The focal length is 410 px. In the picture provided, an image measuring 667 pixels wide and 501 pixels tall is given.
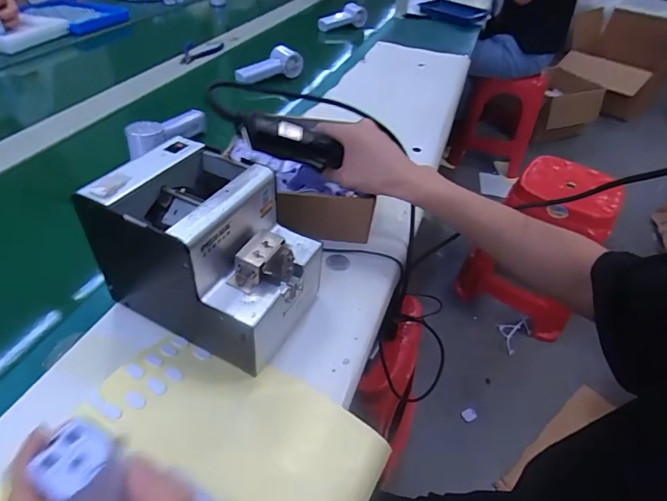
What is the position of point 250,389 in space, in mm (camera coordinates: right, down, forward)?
(-75, 125, 371)

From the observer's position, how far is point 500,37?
1911mm

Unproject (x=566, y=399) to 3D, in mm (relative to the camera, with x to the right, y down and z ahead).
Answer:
(695, 445, 1258)

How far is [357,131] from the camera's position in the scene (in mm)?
485

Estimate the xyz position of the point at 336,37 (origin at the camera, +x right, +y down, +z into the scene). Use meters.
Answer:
(0.010, -0.690, 1.345)

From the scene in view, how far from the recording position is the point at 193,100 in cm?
108.6

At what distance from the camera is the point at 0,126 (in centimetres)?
117.3

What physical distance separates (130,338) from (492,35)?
2023 millimetres

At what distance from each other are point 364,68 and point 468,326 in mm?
914

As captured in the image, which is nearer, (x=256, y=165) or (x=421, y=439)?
(x=256, y=165)

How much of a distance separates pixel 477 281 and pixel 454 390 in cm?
45.1

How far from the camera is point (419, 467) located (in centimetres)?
113.1

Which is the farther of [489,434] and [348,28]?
[348,28]

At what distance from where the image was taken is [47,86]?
133.5 centimetres

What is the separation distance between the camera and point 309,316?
45.0 centimetres

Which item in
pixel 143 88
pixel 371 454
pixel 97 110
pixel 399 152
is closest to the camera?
pixel 371 454

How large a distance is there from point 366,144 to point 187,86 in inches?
29.12

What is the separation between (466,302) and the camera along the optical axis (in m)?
1.511

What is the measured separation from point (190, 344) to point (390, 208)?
1.078 ft

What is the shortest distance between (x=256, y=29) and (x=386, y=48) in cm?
40.0

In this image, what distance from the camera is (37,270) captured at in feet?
2.202

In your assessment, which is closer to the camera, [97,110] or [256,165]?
[256,165]

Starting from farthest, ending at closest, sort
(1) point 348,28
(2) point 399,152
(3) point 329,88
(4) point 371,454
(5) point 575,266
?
(1) point 348,28 → (3) point 329,88 → (2) point 399,152 → (5) point 575,266 → (4) point 371,454
